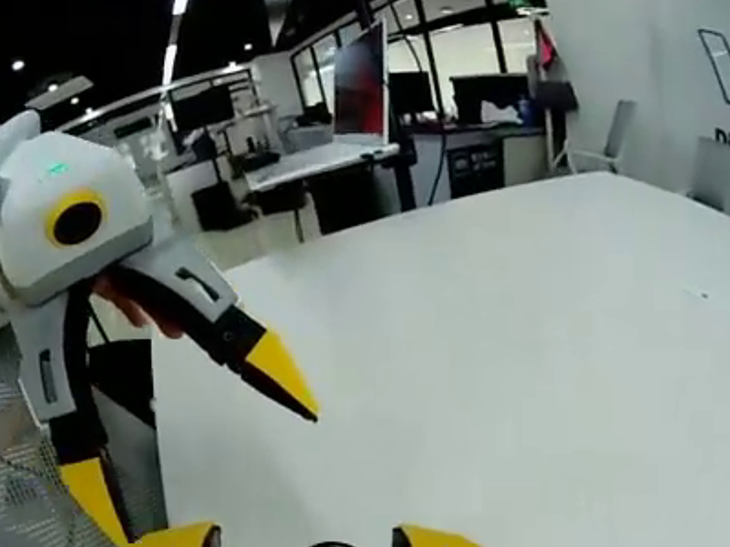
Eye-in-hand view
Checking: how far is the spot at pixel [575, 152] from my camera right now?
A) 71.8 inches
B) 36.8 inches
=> A
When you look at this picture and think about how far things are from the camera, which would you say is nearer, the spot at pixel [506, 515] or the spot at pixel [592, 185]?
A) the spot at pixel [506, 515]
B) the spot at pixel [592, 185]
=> A
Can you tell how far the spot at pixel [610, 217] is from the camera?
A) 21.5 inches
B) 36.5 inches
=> A
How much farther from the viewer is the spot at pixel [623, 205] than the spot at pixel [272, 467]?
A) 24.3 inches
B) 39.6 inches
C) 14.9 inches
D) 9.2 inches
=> C
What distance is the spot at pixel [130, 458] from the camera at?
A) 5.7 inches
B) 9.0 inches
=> B
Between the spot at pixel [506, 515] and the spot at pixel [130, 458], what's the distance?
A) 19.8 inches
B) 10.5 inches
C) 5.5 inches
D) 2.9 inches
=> B
